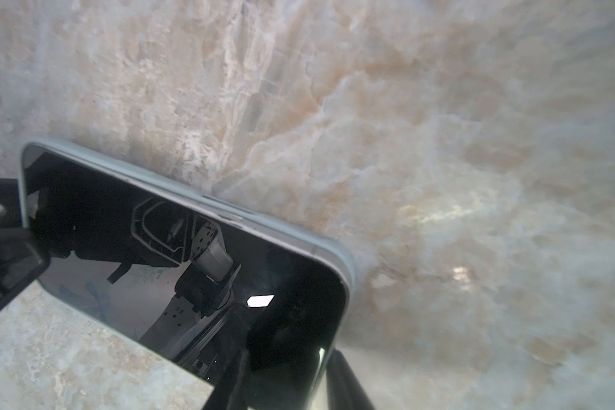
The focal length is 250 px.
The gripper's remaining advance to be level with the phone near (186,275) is 2 centimetres.
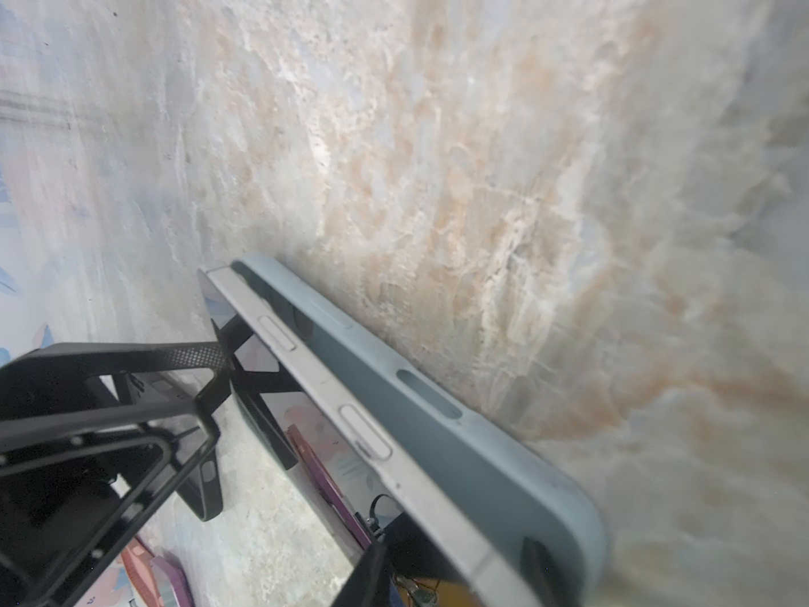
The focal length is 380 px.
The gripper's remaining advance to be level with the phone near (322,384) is 2 centimetres.
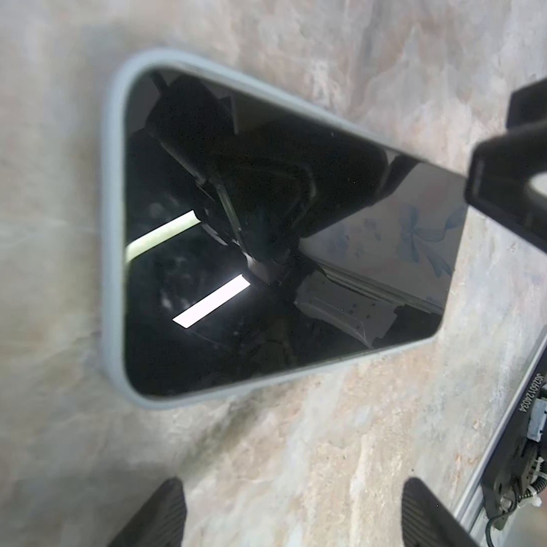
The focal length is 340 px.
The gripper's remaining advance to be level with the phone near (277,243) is 3 centimetres.
